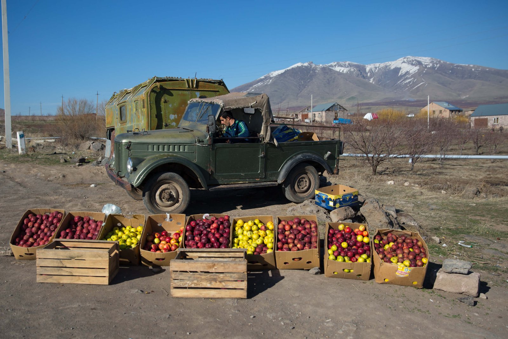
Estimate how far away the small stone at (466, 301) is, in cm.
414.1
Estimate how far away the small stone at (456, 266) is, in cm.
438.7
